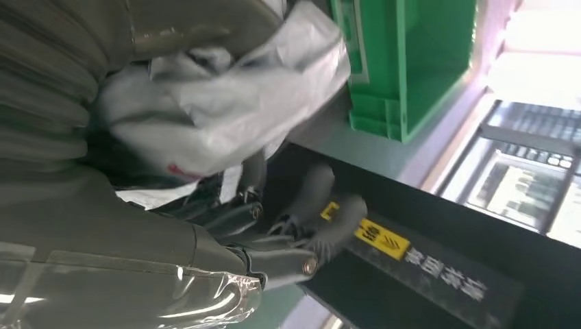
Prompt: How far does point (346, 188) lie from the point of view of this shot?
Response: 27.1 cm.

